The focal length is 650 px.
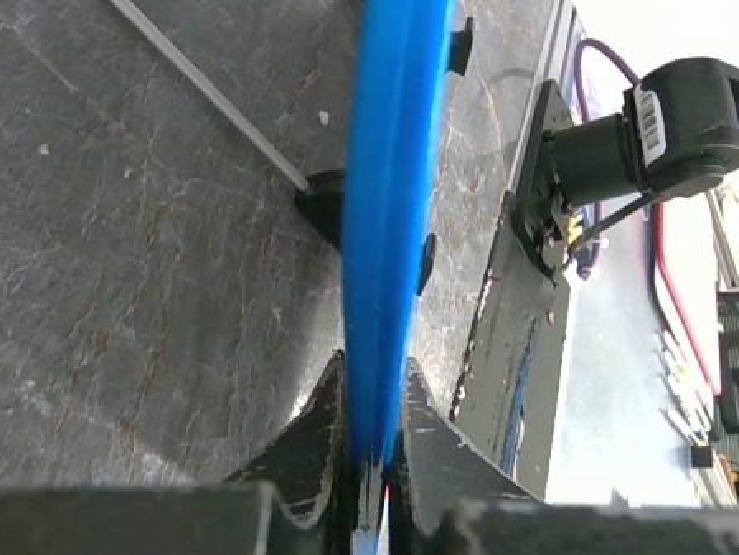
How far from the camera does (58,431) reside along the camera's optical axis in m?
0.168

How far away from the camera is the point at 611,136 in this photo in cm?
47.4

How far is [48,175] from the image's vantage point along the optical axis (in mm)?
179

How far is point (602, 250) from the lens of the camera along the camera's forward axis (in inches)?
24.77

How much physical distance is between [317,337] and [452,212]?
15.2cm

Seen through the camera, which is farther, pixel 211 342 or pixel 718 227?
pixel 718 227

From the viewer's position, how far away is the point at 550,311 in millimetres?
466

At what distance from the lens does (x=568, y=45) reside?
2.200 feet

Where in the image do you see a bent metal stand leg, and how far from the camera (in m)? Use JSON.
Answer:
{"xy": [200, 73], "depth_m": 0.234}

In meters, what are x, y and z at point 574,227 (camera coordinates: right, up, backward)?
(0.171, 0.042, -0.536)

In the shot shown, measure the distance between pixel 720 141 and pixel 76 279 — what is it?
395 millimetres

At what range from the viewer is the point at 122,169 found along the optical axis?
199 mm

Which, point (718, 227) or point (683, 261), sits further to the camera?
point (718, 227)

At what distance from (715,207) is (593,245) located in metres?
0.924

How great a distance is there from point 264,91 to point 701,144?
0.985ft

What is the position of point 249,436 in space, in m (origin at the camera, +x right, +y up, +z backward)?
(-0.041, -0.054, -0.221)

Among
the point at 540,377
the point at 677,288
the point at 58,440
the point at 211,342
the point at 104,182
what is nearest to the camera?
the point at 58,440

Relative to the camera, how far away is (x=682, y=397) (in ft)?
2.527
